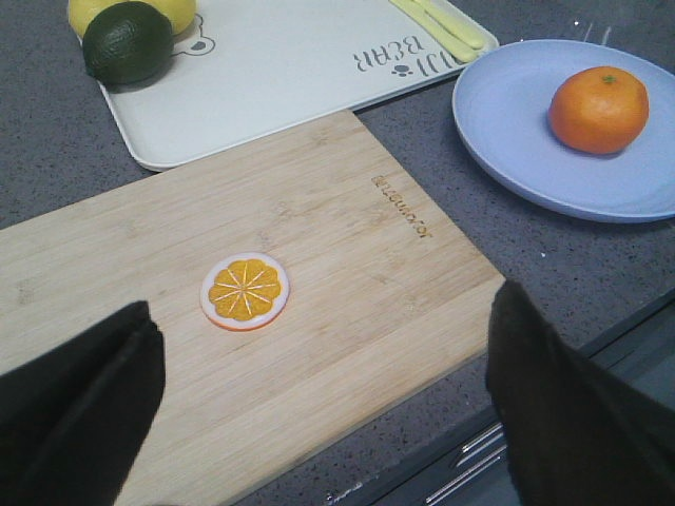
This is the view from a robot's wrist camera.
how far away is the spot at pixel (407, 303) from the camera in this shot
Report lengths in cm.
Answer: About 33.7 cm.
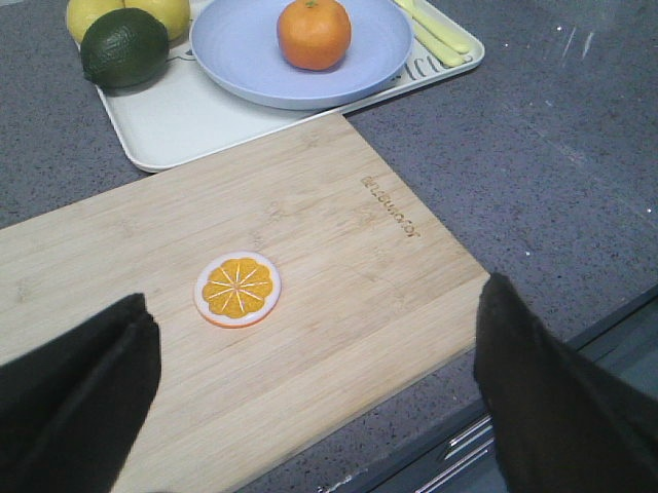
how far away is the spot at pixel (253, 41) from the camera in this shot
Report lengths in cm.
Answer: About 55.8 cm.
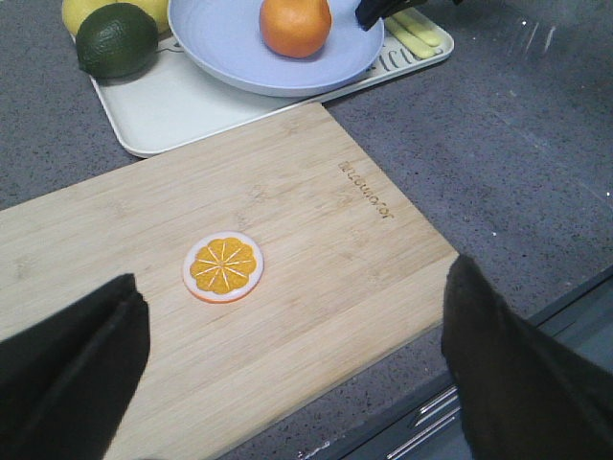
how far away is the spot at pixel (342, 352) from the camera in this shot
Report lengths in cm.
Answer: About 30.3 cm.
